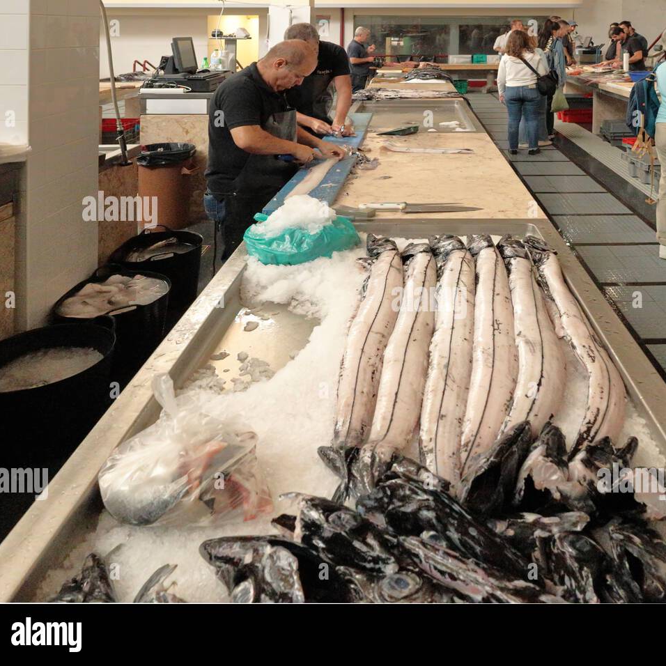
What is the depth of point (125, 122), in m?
6.934
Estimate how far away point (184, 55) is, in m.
7.648
